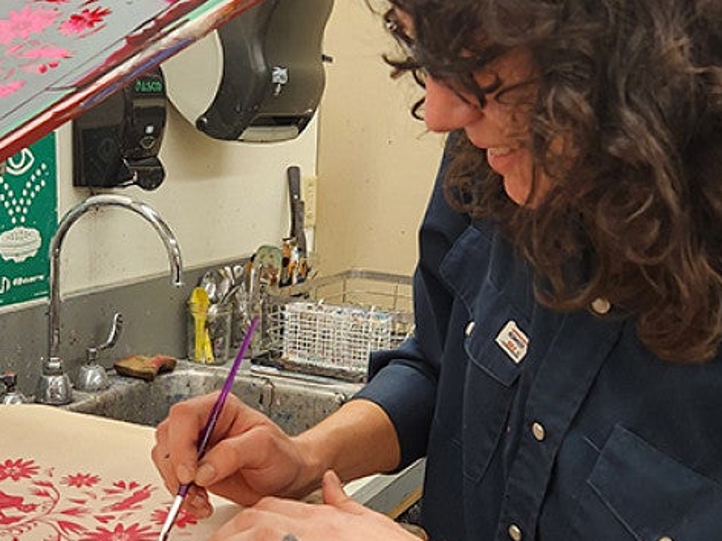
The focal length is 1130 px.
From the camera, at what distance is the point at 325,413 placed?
200 cm

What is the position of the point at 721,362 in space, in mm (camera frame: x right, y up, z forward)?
(258, -67, 823)

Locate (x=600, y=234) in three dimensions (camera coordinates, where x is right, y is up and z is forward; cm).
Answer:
(15, 2, 72)

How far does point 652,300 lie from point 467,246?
0.35 m

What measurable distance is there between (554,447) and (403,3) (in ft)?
1.28

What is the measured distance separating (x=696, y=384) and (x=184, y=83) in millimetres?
1519

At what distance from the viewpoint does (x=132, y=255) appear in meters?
2.18

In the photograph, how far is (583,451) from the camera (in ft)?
2.92

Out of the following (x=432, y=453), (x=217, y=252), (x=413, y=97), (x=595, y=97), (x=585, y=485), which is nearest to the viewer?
(x=595, y=97)

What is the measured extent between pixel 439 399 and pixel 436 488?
85mm

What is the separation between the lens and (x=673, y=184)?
26.7 inches

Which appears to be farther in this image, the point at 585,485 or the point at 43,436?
the point at 43,436

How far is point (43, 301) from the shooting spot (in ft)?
6.24

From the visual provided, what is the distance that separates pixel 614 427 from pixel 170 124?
1.56 metres

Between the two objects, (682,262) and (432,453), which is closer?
(682,262)

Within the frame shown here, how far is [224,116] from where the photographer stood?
215 cm

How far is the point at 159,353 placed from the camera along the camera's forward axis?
7.35 ft

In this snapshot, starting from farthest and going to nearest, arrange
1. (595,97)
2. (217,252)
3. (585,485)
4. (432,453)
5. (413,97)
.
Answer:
(413,97) > (217,252) > (432,453) > (585,485) > (595,97)

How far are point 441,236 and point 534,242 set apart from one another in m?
0.33

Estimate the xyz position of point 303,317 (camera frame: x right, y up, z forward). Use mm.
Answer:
(-116, -94, 2243)

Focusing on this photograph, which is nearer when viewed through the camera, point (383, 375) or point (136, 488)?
point (136, 488)

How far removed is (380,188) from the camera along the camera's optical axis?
376 centimetres

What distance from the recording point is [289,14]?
7.28ft
